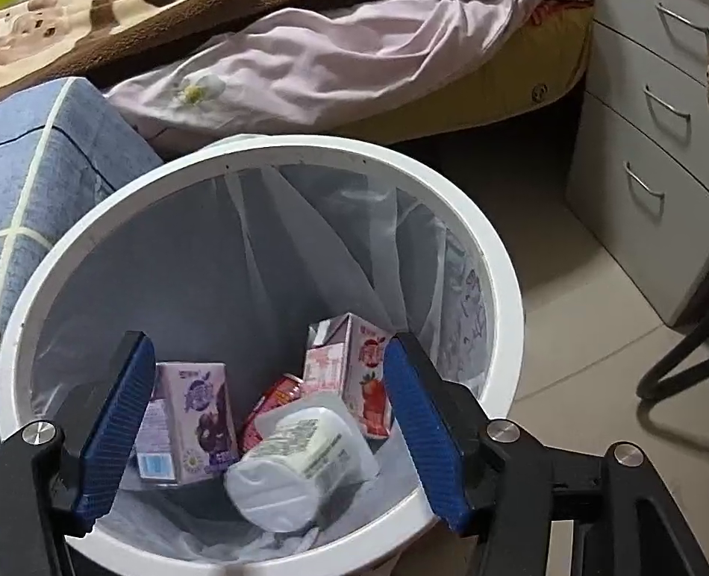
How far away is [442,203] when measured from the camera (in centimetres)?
21.8

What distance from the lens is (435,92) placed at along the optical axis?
2.108 ft

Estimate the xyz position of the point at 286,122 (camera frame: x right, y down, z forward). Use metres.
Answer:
(-0.084, -0.214, 0.565)

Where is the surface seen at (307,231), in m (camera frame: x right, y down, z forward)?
(-0.030, -0.036, 0.296)

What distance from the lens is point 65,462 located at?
0.220 ft

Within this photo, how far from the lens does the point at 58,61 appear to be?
0.584 meters

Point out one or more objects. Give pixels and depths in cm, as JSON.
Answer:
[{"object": "pink carton", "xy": [354, 374], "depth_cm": 26.9}, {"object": "purple drink carton", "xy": [193, 418], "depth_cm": 23.9}, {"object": "white bin", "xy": [492, 255], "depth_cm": 19.2}, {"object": "white yogurt cup", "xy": [302, 454], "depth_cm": 21.8}]

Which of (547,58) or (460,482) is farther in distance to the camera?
(547,58)

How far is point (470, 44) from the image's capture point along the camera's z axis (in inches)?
22.54

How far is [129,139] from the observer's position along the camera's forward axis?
1.557 feet

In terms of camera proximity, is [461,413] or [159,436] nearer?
[461,413]

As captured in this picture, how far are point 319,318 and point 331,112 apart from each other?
1.130 feet

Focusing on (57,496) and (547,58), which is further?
(547,58)

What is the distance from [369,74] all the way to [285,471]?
1.672 ft

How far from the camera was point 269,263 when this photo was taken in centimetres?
30.2

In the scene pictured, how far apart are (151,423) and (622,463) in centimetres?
22.7

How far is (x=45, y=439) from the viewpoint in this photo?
0.222 feet

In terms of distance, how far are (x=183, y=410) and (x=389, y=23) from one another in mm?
562
